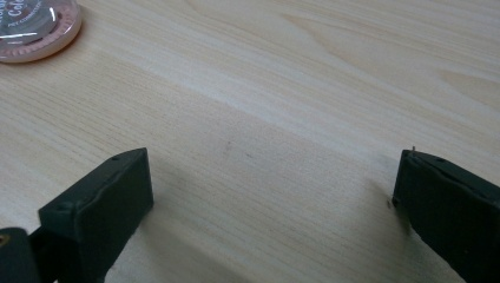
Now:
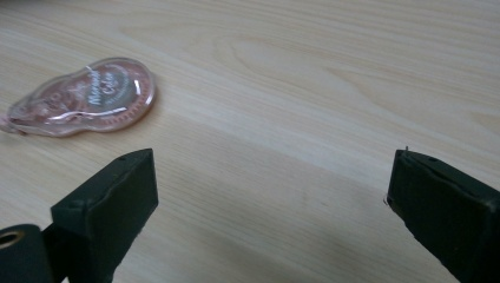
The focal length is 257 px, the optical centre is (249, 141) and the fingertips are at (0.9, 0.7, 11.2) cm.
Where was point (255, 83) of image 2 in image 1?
[199, 25]
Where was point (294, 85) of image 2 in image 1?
[242, 30]
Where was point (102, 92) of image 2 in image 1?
[6, 13]
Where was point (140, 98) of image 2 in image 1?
[60, 30]
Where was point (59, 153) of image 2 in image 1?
out of view
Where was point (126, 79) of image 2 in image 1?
[39, 2]
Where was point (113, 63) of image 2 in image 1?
out of view
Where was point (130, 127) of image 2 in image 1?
[43, 61]
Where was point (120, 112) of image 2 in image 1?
[32, 42]
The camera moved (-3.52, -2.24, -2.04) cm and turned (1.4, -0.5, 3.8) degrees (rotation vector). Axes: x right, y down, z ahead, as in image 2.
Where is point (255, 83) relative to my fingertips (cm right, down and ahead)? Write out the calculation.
Same point in image 1: (199, 25)
Lens distortion: small
With the camera's turn undone = (199, 25) rotated by (-1.4, 0.5, -3.8) degrees = (195, 36)
Parallax in x = 195 − 255 = -60 px
Pixels from centre = 195 − 249 = -54 px
Depth = (focal length × move right − pixels from centre × move ahead) ÷ parallax = (257 × (-3.52) − (-54) × (-2.04)) ÷ (-60) = (-904.64 − 110.16) ÷ (-60) = -1014.8 ÷ (-60) = 16.9 cm
Right of the camera = (x − centre x) × depth ÷ focal length = (255 − 249) × 16.9 ÷ 257 = 0.4 cm
Down from the camera = (y − centre y) × depth ÷ focal length = (83 − 141) × 16.9 ÷ 257 = -3.8 cm
Offset = (right, down, depth) − fingertips = (0.4, -3.8, 16.9) − (0.9, 0.7, 11.2) = (-0.5, -4.5, 5.7) cm
Between the fingers? no
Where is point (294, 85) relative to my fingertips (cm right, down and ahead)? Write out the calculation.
Same point in image 1: (242, 30)
Lens distortion: small
With the camera's turn undone = (242, 30) rotated by (-1.4, 0.5, -3.8) degrees = (237, 38)
Parallax in x = 237 − 294 = -57 px
Pixels from centre = 237 − 249 = -12 px
Depth = (focal length × move right − pixels from centre × move ahead) ÷ parallax = (257 × (-3.52) − (-12) × (-2.04)) ÷ (-57) = (-904.64 − 24.48) ÷ (-57) = -929.12 ÷ (-57) = 16.3 cm
Right of the camera = (x − centre x) × depth ÷ focal length = (294 − 249) × 16.3 ÷ 257 = 2.9 cm
Down from the camera = (y − centre y) × depth ÷ focal length = (85 − 141) × 16.3 ÷ 257 = -3.6 cm
Offset = (right, down, depth) − fingertips = (2.9, -3.6, 16.3) − (0.9, 0.7, 11.2) = (2.0, -4.3, 5.1) cm
Between the fingers? no
